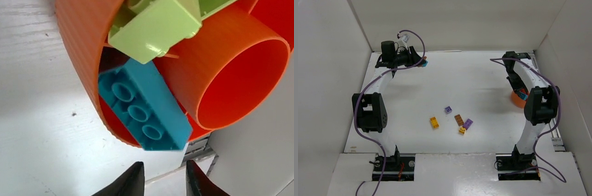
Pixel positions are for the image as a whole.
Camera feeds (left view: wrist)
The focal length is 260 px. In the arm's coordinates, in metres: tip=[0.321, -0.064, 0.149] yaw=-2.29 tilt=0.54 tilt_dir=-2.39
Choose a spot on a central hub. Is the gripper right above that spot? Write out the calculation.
Central hub: at (240, 72)
Spot straight below the gripper: (148, 140)
Gap right in the image ≈ 0.074 m
Gap up in the image ≈ 0.017 m
Image right, in the arm's axes = (cos(yaw), sin(yaw)) = (cos(-2.29), sin(-2.29)) = (-0.659, -0.752)
Image up, in the arm's axes = (-sin(yaw), cos(yaw)) = (0.752, -0.659)
Move = gap right * image right + gap up * image up = 0.074 * (-0.659, -0.752) + 0.017 * (0.752, -0.659) = (-0.036, -0.067) m
Target = tip + move = (0.321, -0.064) + (-0.036, -0.067) = (0.285, -0.131) m
Length of the move = sqrt((-0.036)^2 + (-0.067)^2) = 0.076 m
Lined up (within 0.02 m)? 0.076 >= 0.02, so no
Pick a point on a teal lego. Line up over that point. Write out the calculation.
Teal lego: at (143, 111)
Spot straight below the gripper: (148, 140)
Gap right in the image ≈ 0.000 m
Gap up in the image ≈ 0.024 m
Image right, in the arm's axes = (cos(yaw), sin(yaw)) = (cos(-2.29), sin(-2.29)) = (-0.659, -0.752)
Image up, in the arm's axes = (-sin(yaw), cos(yaw)) = (0.752, -0.659)
Move = gap right * image right + gap up * image up = 0.000 * (-0.659, -0.752) + 0.024 * (0.752, -0.659) = (0.018, -0.016) m
Target = tip + move = (0.321, -0.064) + (0.018, -0.016) = (0.339, -0.080) m
Length of the move = sqrt(0.018^2 + (-0.016)^2) = 0.024 m
Already lined up (within 0.02 m)? 0.024 >= 0.02, so no
